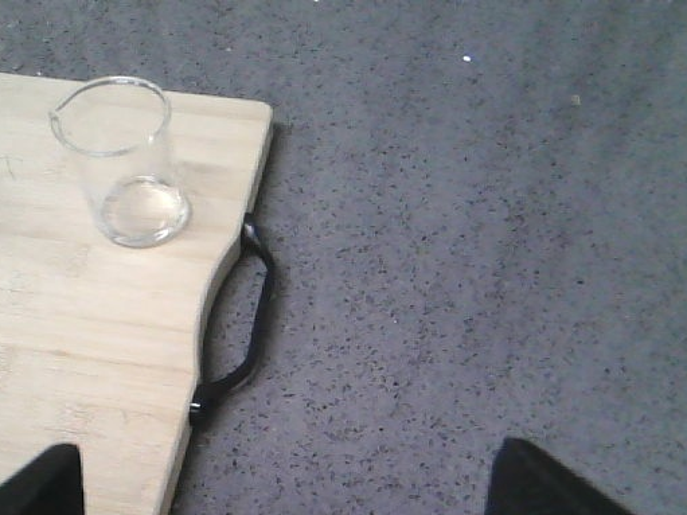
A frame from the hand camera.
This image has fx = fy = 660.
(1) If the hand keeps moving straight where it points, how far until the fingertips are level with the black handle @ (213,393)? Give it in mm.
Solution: 141
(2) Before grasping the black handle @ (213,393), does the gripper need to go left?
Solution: Yes.
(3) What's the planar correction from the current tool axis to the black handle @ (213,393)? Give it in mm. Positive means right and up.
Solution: (-33, -56)
